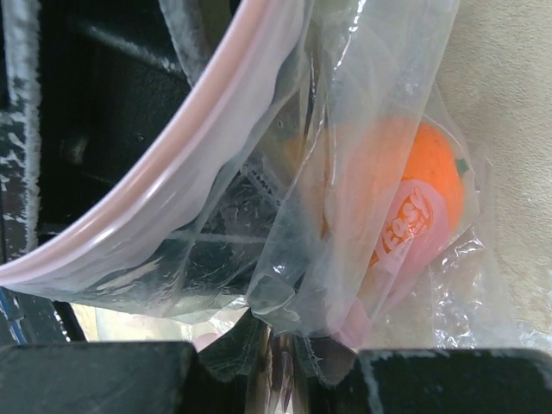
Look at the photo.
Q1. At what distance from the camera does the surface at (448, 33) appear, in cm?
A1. 13 cm.

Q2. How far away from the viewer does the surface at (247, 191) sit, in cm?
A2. 8 cm.

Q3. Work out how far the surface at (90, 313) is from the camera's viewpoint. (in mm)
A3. 268 mm.

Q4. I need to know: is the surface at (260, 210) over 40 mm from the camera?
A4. Yes.

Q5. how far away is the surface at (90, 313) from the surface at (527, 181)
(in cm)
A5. 28 cm.

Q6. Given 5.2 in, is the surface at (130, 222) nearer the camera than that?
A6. Yes.

